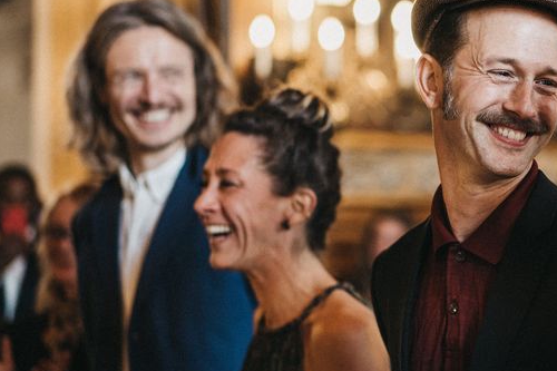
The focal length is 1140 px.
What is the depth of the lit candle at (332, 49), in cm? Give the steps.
Edges: (331, 16), (331, 81)
Physical span ≈ 36.1 cm
Span in the image = 81 - 16 = 65 px
Distance from the camera = focal length * physical span / span in the image = 1140 * 36.1 / 65 = 633.1 cm
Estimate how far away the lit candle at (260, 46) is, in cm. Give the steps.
Edges: (264, 14), (258, 78)
Physical span ≈ 35.4 cm
Span in the image = sqrt((264 - 258)^2 + (78 - 14)^2) = 64 px
Distance from the camera = focal length * physical span / span in the image = 1140 * 35.4 / 64 = 630.6 cm
